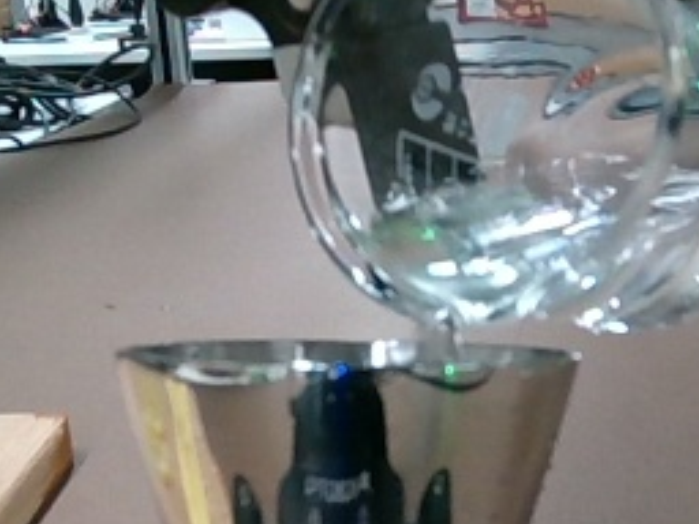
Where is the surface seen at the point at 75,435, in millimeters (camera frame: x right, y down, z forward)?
(-97, 62, 381)

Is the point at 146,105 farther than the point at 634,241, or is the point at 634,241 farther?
the point at 146,105

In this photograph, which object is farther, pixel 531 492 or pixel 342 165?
pixel 342 165

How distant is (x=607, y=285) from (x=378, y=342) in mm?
291

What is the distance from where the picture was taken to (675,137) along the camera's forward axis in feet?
0.59

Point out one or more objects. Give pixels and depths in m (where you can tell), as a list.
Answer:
- beaker (495, 113)
- shiny conical metal cup (345, 465): 0.094 m

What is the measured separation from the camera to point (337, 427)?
0.307 ft

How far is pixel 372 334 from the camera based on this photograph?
46.2cm

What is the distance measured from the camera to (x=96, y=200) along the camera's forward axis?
29.87 inches

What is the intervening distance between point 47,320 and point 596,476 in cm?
28.7

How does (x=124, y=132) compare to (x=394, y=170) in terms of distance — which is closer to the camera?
(x=394, y=170)

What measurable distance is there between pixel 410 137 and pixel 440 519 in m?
0.10

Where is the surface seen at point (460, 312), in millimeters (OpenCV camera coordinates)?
(18, 8, 169)

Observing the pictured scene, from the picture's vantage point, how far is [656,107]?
0.18 m

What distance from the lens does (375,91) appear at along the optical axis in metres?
0.19

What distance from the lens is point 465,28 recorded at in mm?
188

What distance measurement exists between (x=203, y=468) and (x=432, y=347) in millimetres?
24

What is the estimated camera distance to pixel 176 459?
0.329 ft
